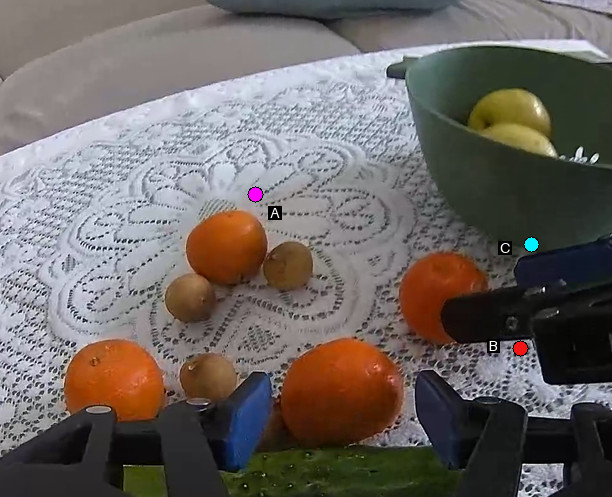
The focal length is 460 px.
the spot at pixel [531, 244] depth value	236 millimetres
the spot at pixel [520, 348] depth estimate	205 millimetres
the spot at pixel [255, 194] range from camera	329 millimetres
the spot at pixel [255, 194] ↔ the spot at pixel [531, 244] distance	189 millimetres
